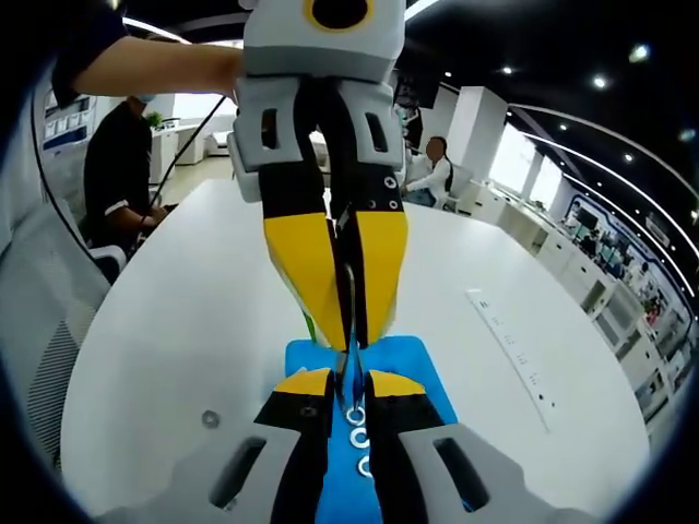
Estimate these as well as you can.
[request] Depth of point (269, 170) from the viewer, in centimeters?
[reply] Depth: 7.4 cm.
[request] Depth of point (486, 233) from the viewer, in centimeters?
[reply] Depth: 75.8 cm.
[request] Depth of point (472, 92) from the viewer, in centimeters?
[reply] Depth: 283.8 cm.
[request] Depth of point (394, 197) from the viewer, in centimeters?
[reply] Depth: 8.6 cm.
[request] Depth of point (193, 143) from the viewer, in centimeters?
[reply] Depth: 278.7 cm.
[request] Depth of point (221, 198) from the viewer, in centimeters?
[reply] Depth: 47.5 cm.
